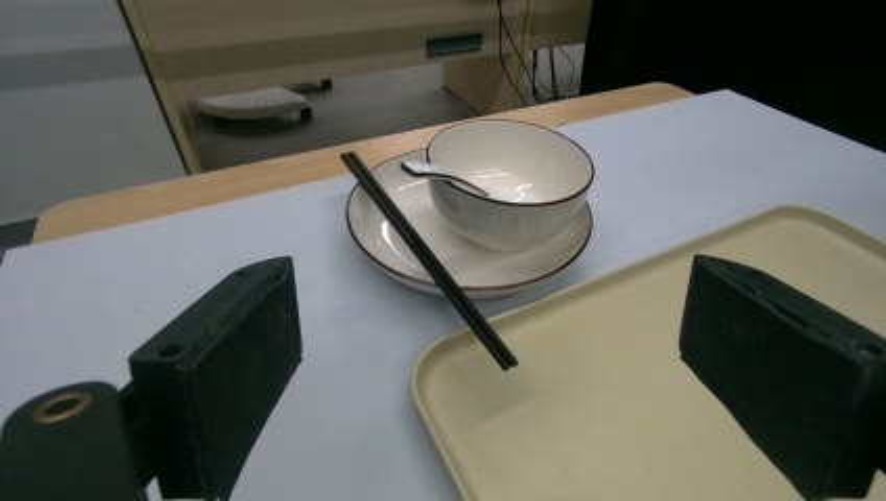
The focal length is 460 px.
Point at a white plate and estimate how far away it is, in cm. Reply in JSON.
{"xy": [494, 274], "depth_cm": 31.7}
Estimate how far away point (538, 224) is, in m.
0.285
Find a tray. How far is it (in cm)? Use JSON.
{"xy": [598, 422], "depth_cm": 24.1}
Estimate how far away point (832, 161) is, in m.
0.470
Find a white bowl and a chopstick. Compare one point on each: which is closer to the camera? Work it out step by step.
White bowl: pixel (519, 159), depth ≈ 35.6 cm
Chopstick: pixel (435, 268), depth ≈ 27.5 cm
Compare the depths: 27.5 < 35.6
Answer: chopstick
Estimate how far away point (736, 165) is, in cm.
45.9
